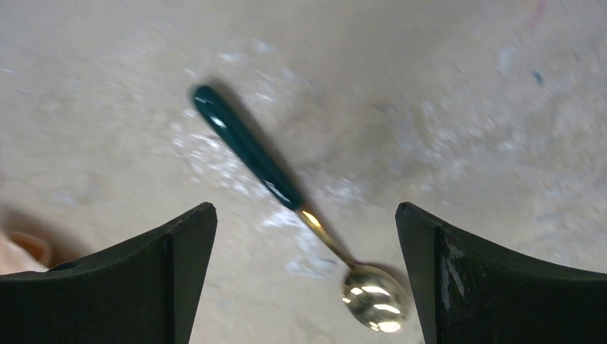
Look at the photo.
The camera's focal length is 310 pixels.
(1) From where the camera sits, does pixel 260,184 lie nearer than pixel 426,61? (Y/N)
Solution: N
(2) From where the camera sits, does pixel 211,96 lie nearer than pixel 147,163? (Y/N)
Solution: Y
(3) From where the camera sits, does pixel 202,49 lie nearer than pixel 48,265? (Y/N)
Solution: Y
